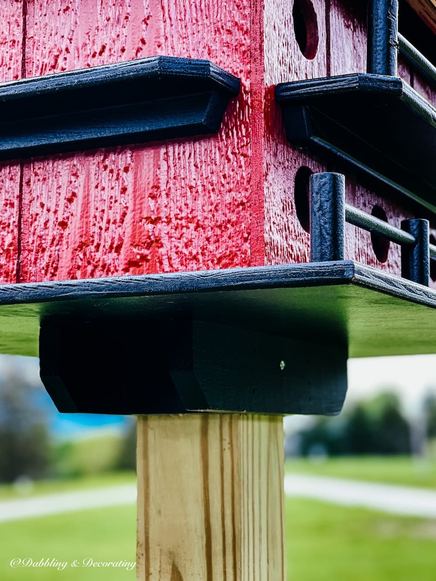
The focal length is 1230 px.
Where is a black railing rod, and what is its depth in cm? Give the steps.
Pixel: (377, 226)
Edge pixels: (345, 211), (415, 243)
Size in pixels = sqrt((415 - 345)^2 + (243 - 211)^2) = 77 px
True size: about 5.9 cm
Depth = focal length * true size / size in pixels = 1230 * 5.9 / 77 = 94.2 cm
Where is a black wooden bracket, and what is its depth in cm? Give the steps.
Pixel: (186, 370)
Edge pixels: (42, 361), (344, 377)
Size in pixels = sqrt((344 - 42)^2 + (377 - 361)^2) = 302 px
True size: about 25.8 cm
Depth = focal length * true size / size in pixels = 1230 * 25.8 / 302 = 105.1 cm
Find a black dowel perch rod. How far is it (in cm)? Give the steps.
Pixel: (327, 216)
Edge pixels: (327, 174), (327, 259)
Size in pixels = 259 - 174 = 85 px
True size: about 6.1 cm
Depth = focal length * true size / size in pixels = 1230 * 6.1 / 85 = 88.3 cm
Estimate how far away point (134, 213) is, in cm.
97.6
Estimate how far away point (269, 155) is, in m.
0.956
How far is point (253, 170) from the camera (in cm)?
94.5
